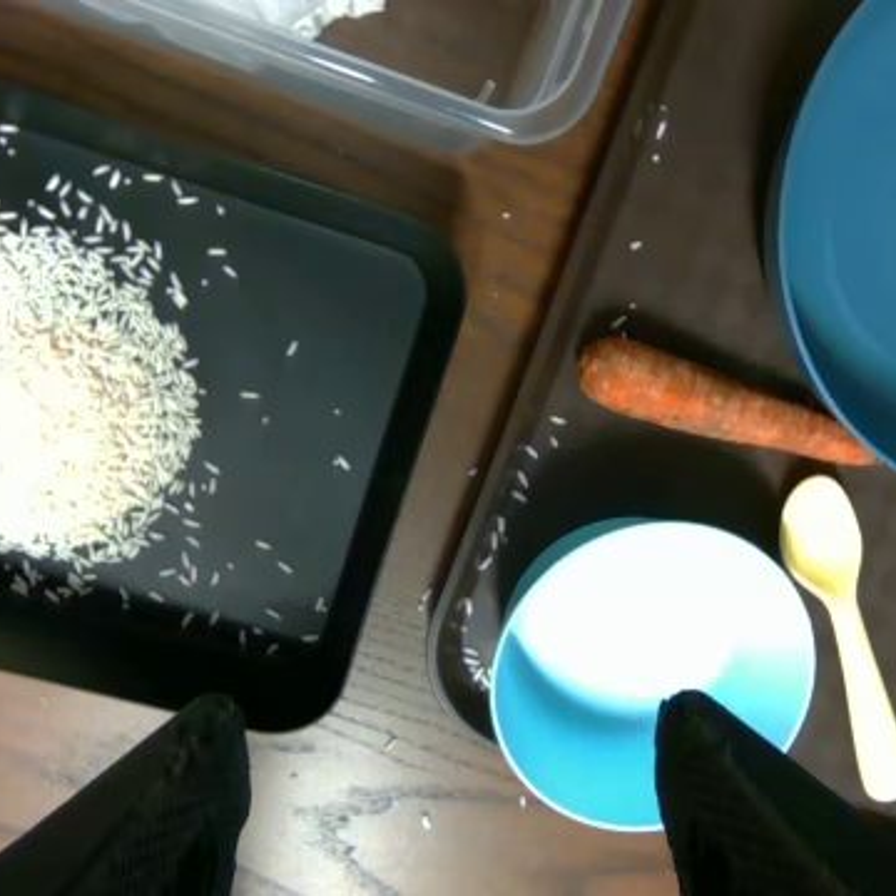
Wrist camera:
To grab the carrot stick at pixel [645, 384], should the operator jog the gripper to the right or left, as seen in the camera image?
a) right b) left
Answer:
a)
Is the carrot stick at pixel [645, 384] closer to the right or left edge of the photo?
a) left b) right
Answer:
b)
